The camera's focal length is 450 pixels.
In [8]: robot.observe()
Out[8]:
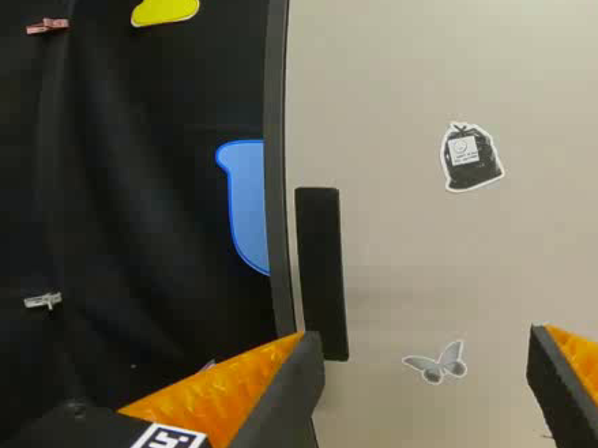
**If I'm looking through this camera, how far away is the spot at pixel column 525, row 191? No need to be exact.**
The spot at pixel column 525, row 191 is at a depth of 28cm.

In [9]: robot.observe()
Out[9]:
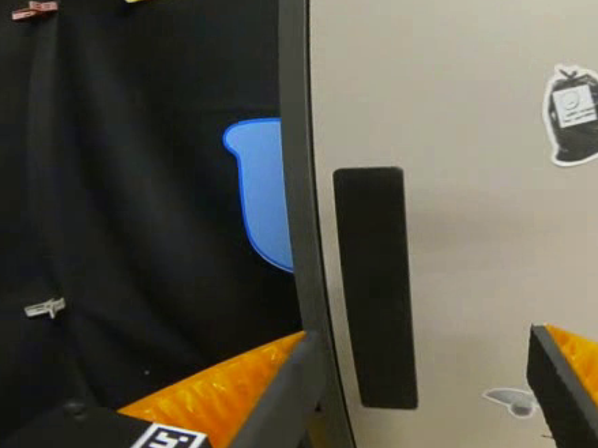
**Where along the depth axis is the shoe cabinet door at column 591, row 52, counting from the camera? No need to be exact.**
From the look of it, the shoe cabinet door at column 591, row 52 is 17cm from the camera.

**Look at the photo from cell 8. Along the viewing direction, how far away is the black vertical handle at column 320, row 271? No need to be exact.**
Along the camera's viewing axis, the black vertical handle at column 320, row 271 is 35cm out.

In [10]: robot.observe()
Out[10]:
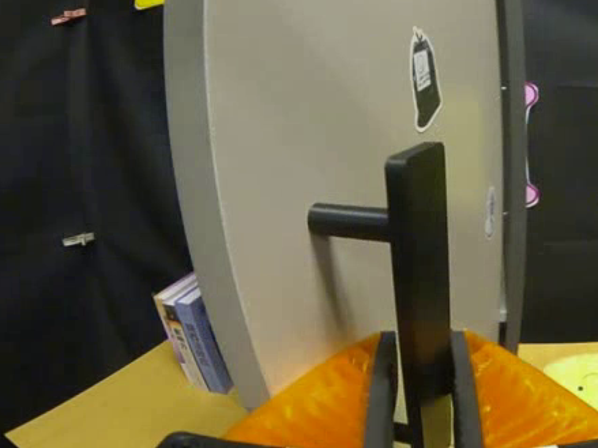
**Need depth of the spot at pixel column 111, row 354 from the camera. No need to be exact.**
Looking through the camera, the spot at pixel column 111, row 354 is about 127cm away.

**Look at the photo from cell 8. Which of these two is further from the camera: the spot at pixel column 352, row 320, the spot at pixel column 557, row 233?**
Comparing the spot at pixel column 352, row 320 with the spot at pixel column 557, row 233, the object at greater depth is the spot at pixel column 352, row 320.

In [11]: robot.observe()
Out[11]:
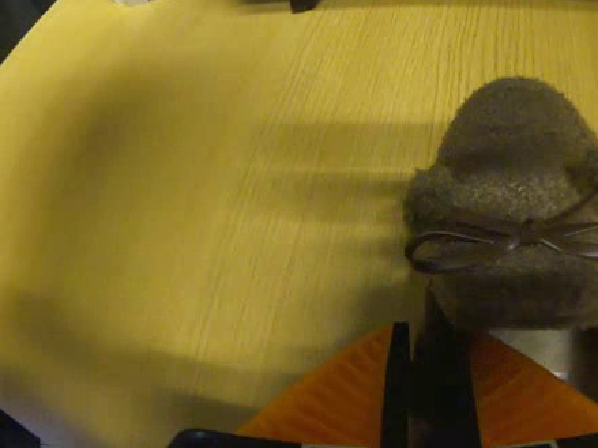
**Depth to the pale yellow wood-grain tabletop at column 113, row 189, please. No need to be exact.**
The distance from the camera to the pale yellow wood-grain tabletop at column 113, row 189 comes out to 29cm.

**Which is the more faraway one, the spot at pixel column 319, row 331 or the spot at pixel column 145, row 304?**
Comparing the spot at pixel column 319, row 331 with the spot at pixel column 145, row 304, the object at greater depth is the spot at pixel column 145, row 304.

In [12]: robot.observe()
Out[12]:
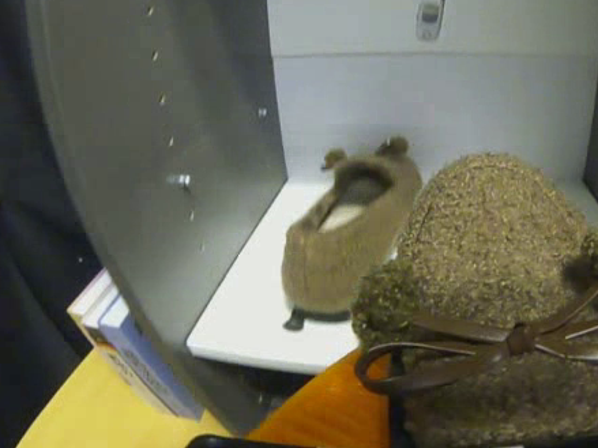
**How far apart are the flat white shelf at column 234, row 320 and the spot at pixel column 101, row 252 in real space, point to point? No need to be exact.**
As the crow flies, the flat white shelf at column 234, row 320 to the spot at pixel column 101, row 252 is 12cm.

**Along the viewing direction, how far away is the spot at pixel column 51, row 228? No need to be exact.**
The spot at pixel column 51, row 228 has a depth from the camera of 89cm.

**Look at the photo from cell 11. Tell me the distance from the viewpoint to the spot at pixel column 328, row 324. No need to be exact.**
The camera sees the spot at pixel column 328, row 324 at a depth of 21cm.

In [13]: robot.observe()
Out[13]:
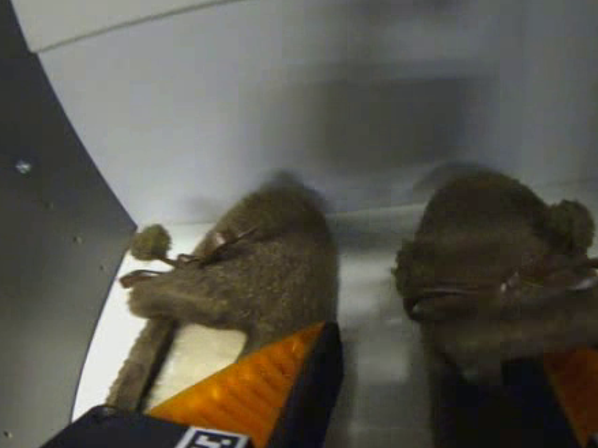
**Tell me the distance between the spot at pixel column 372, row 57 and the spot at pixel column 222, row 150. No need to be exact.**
distance from the spot at pixel column 372, row 57 to the spot at pixel column 222, row 150 is roughly 11cm

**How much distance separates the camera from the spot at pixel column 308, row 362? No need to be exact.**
The spot at pixel column 308, row 362 is at a depth of 13cm.

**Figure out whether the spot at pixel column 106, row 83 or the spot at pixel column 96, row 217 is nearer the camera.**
Of the spot at pixel column 96, row 217 and the spot at pixel column 106, row 83, the camera is closer to the spot at pixel column 106, row 83.

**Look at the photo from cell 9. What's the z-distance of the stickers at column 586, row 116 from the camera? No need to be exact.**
The distance from the camera to the stickers at column 586, row 116 comes out to 18cm.

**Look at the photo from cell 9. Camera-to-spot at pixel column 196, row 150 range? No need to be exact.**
The spot at pixel column 196, row 150 lies at roughly 77cm from the camera.

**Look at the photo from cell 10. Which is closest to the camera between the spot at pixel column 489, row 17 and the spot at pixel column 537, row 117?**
Between the spot at pixel column 489, row 17 and the spot at pixel column 537, row 117, the one closer to the camera is the spot at pixel column 489, row 17.

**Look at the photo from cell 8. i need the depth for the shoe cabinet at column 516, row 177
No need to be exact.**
The shoe cabinet at column 516, row 177 has a depth from the camera of 28cm.

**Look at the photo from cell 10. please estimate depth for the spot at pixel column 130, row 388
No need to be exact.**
From the look of it, the spot at pixel column 130, row 388 is 83cm from the camera.

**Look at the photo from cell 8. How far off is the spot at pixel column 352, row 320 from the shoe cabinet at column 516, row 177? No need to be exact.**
The estimated distance from the spot at pixel column 352, row 320 to the shoe cabinet at column 516, row 177 is 18cm.

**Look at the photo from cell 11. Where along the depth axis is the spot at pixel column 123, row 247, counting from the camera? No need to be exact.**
The image puts the spot at pixel column 123, row 247 at a depth of 27cm.

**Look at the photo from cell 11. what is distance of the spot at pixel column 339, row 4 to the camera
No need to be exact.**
The depth of the spot at pixel column 339, row 4 is 29cm.

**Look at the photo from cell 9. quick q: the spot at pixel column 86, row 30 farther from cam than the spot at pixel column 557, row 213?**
Yes.

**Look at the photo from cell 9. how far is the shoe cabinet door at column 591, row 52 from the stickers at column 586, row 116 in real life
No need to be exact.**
The direct distance between the stickers at column 586, row 116 and the shoe cabinet door at column 591, row 52 works out to 4cm.

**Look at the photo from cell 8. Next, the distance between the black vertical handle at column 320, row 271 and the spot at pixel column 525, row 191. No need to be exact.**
The segment joining the black vertical handle at column 320, row 271 and the spot at pixel column 525, row 191 has a length of 17cm.

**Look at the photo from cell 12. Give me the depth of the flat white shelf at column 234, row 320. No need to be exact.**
The camera sees the flat white shelf at column 234, row 320 at a depth of 32cm.

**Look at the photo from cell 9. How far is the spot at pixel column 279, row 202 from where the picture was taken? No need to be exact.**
The range from the camera to the spot at pixel column 279, row 202 is 75cm.

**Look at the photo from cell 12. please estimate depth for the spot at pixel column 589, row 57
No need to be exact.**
Along the camera's viewing axis, the spot at pixel column 589, row 57 is 34cm out.

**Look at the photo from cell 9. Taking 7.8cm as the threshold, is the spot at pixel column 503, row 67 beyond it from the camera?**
Yes.

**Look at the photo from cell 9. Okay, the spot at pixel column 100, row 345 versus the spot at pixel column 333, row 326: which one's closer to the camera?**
In the comparison between the spot at pixel column 100, row 345 and the spot at pixel column 333, row 326, the closer to the camera is the spot at pixel column 333, row 326.

